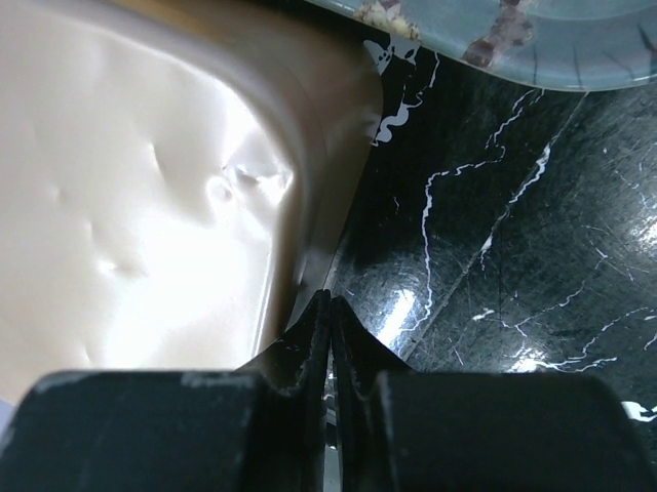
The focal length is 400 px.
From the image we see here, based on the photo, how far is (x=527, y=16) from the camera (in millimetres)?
90

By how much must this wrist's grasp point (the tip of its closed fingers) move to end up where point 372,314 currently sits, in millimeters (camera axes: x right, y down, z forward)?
(18, 7, 16)

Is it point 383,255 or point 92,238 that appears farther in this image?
point 383,255

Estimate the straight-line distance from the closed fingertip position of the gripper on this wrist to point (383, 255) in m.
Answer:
0.027

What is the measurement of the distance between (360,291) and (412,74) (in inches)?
3.26

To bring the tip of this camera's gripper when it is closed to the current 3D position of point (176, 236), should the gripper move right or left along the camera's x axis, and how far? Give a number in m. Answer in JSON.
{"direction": "left", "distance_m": 0.039}

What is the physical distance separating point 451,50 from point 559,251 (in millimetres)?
72

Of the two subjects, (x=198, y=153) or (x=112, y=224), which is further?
(x=112, y=224)

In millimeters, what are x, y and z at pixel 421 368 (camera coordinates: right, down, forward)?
(38, 50, 171)

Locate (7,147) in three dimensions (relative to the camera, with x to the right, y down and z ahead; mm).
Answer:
(-88, -28, 107)

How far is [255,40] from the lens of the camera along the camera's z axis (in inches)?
3.52

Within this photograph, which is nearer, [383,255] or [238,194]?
[238,194]

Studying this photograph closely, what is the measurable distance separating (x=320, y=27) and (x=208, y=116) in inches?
1.83

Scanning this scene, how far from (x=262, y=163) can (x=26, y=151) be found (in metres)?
0.071

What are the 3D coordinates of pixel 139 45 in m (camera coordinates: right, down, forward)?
(-0.040, -0.043, 0.082)

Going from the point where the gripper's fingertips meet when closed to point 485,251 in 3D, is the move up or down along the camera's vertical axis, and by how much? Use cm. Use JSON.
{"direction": "up", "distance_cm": 1.9}

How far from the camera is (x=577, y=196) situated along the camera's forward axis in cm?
11.2

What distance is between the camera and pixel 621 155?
0.336 ft

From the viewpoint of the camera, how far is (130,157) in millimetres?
97

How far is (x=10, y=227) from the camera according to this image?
12.4 centimetres

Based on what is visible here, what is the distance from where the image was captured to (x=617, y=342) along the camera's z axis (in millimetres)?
131

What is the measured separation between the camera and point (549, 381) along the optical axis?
1.34 inches

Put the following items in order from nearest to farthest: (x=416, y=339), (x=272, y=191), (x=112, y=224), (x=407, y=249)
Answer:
(x=272, y=191), (x=112, y=224), (x=407, y=249), (x=416, y=339)

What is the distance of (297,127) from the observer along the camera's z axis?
8.6 centimetres

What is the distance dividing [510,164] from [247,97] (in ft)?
0.248

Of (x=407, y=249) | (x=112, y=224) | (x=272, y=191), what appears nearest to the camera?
(x=272, y=191)
